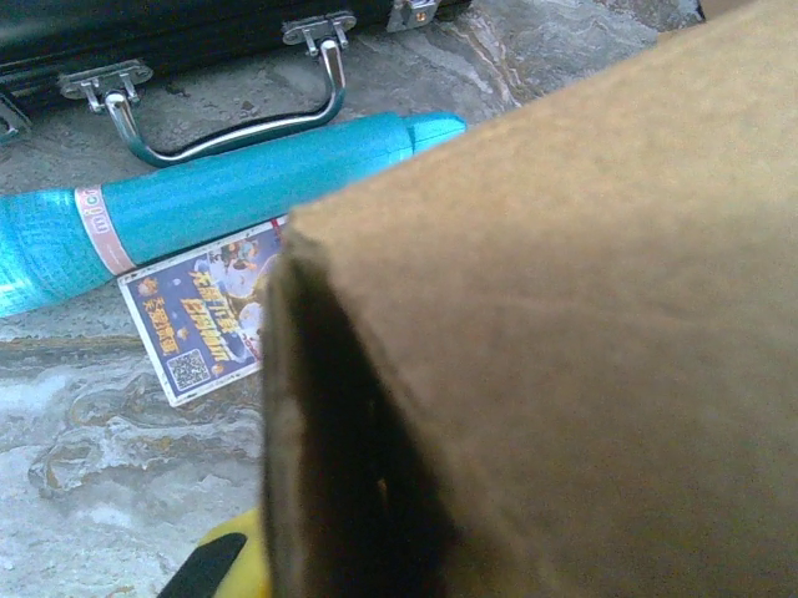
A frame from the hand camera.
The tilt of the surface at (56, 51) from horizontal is 87 degrees.
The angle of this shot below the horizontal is 76 degrees.
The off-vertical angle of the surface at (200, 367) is 89 degrees.
